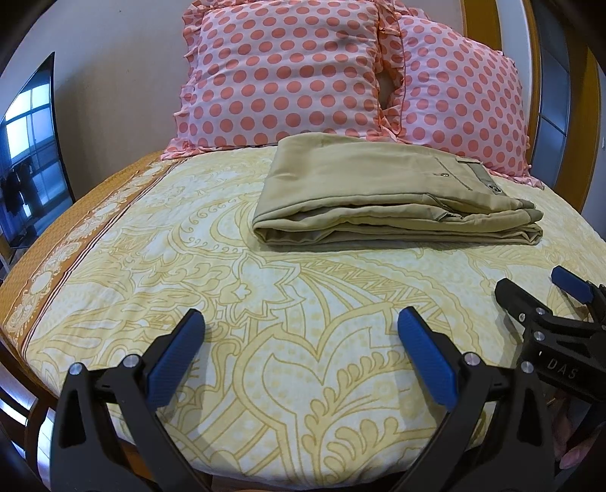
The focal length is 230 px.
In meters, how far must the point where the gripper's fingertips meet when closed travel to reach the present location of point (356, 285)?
0.034

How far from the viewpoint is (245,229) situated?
17.3 centimetres

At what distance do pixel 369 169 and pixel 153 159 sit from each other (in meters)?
0.476

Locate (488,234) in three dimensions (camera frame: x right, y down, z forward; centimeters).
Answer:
(17.1, -1.3, 16.5)

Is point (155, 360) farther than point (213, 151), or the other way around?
point (213, 151)

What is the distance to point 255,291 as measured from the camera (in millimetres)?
125

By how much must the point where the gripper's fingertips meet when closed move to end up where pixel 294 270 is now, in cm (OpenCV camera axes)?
(-0.5, -2.2, 0.8)

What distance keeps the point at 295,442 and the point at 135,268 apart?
0.148 metres

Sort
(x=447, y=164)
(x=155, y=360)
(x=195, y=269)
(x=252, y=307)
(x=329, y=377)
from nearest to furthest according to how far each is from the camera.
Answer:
1. (x=155, y=360)
2. (x=329, y=377)
3. (x=252, y=307)
4. (x=195, y=269)
5. (x=447, y=164)

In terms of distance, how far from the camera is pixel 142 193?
0.849 ft

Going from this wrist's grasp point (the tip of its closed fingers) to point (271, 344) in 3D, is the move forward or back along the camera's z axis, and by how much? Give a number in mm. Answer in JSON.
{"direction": "back", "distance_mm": 31}

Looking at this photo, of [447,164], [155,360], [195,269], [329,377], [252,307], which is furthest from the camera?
[447,164]

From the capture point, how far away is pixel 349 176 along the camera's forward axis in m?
0.208

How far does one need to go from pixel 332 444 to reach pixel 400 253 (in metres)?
0.125

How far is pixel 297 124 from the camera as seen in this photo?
38.2cm

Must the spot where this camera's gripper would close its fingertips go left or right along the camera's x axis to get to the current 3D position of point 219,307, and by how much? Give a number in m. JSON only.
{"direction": "left", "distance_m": 0.044}

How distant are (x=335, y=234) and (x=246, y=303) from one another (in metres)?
0.076

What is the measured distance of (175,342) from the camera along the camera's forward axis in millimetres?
77

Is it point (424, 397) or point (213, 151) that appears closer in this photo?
point (424, 397)

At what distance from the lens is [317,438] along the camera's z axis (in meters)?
0.066

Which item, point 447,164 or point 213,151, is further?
point 213,151

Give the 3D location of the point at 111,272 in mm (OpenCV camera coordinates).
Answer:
(-144, 18, 130)

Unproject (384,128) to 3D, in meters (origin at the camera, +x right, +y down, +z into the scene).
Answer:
(0.159, -0.235, 0.391)

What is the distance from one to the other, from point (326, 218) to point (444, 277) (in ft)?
0.287

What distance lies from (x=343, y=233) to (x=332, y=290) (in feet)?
0.159

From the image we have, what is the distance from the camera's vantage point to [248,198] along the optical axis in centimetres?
21.5

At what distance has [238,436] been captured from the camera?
65mm
